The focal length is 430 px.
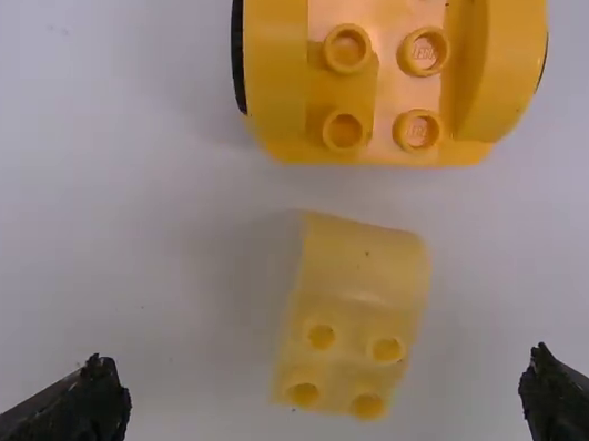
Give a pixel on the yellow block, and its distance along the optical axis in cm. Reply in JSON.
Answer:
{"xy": [353, 314], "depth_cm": 9.9}

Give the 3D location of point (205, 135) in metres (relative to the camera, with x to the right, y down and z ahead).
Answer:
(-0.023, -0.022, 0.113)

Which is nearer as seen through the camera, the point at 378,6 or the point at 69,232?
the point at 378,6

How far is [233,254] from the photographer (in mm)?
121

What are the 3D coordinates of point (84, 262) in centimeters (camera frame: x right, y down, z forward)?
(-5.8, 1.2, 12.3)

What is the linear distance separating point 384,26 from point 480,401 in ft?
0.378

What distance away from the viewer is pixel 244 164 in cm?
11.4

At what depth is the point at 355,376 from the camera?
0.342 ft

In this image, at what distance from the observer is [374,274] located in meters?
0.098

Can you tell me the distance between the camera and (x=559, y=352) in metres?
0.128

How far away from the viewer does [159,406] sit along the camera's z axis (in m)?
0.135

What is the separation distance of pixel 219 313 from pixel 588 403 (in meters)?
0.091

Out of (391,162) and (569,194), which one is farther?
(569,194)

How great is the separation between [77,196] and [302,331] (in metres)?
0.070

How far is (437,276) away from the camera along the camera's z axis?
0.400ft

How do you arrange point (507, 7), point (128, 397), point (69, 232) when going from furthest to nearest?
point (69, 232) > point (128, 397) > point (507, 7)

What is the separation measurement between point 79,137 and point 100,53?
0.022 metres

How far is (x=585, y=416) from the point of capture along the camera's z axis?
69mm
